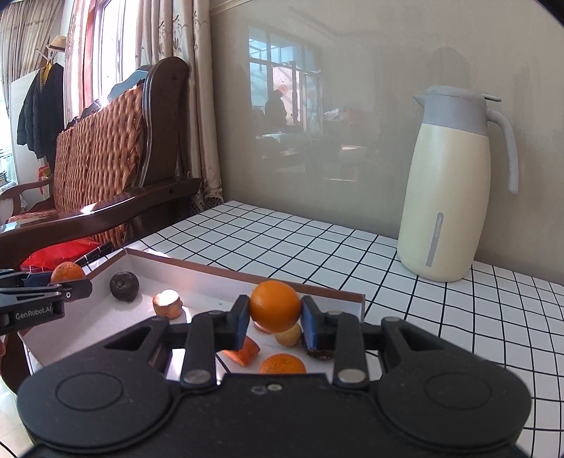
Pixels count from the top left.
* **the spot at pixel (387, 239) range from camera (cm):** 44.8
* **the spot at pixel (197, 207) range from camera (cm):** 70.3
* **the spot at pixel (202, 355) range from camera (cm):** 6.6
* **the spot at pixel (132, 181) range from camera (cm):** 57.5
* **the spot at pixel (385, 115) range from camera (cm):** 40.3
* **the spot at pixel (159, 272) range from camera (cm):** 32.9
